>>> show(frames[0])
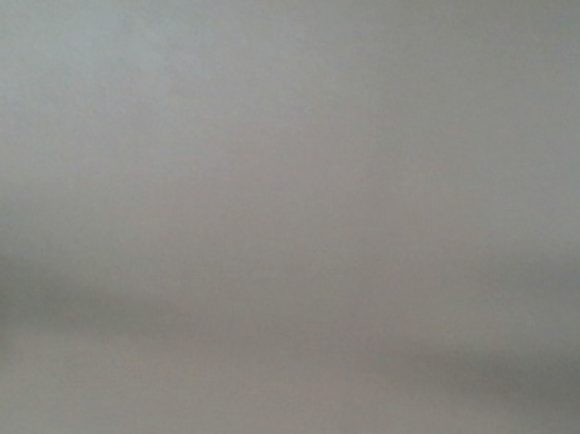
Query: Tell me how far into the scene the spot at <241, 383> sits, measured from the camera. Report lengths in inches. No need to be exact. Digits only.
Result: 21
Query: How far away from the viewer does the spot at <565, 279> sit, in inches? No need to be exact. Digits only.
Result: 19
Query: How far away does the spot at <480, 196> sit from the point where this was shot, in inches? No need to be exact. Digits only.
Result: 19
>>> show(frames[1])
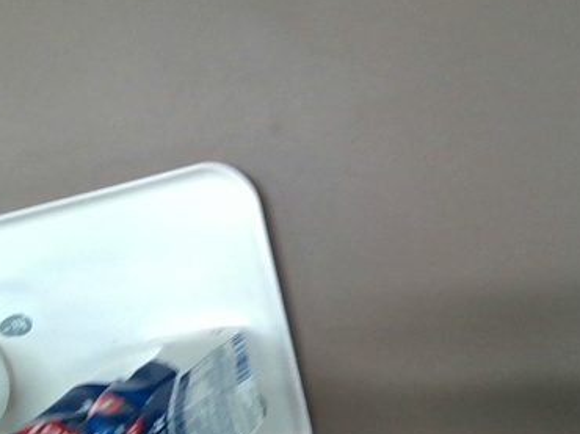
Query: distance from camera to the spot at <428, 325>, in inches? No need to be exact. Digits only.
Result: 15
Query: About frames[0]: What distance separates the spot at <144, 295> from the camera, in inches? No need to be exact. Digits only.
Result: 21
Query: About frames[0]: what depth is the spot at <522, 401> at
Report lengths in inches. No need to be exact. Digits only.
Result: 19
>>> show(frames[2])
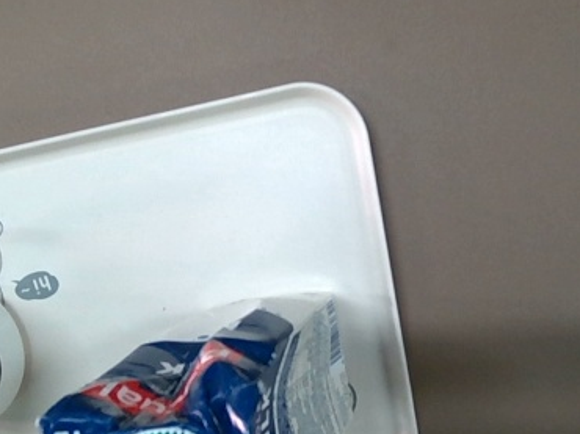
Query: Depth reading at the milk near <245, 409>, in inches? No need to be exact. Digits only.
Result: 6
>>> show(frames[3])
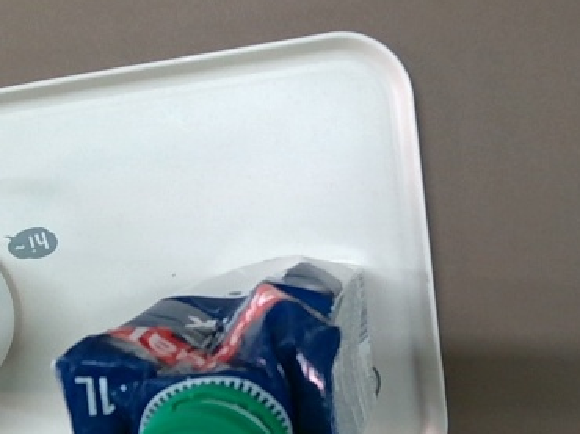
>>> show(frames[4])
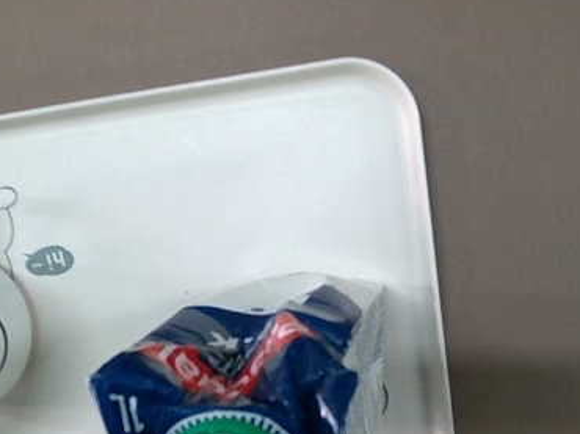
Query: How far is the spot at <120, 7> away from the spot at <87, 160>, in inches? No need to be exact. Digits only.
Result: 3
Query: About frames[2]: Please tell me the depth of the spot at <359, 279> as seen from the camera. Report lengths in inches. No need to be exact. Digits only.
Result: 13
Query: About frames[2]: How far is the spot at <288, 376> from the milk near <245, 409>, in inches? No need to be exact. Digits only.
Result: 2
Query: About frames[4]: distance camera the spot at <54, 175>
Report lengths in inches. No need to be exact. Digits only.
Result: 13
